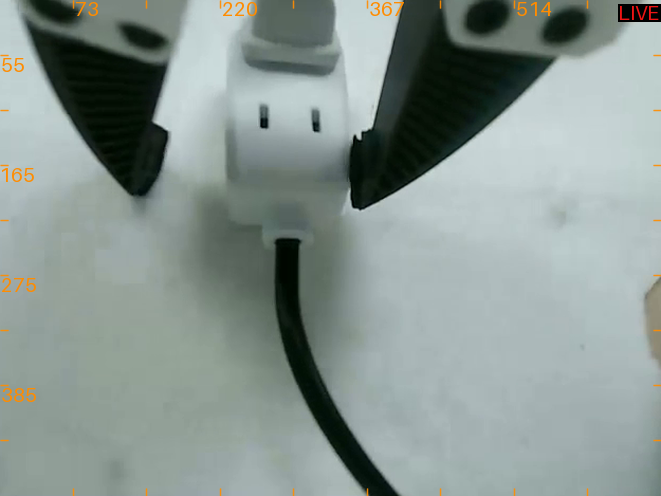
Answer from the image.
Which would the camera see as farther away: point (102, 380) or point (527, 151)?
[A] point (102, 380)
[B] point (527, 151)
B
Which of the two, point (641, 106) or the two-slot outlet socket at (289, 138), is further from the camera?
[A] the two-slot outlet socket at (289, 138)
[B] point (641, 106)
B
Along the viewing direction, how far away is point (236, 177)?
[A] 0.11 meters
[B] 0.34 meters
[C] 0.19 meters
A
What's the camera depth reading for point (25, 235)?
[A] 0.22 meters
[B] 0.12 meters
B
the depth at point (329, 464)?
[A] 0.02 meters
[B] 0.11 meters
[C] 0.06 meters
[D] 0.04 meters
B
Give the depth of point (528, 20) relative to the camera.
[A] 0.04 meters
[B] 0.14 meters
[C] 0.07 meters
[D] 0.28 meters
C
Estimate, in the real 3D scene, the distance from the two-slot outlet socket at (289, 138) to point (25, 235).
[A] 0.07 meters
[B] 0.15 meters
A
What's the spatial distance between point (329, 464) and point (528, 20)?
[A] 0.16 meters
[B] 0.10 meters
B
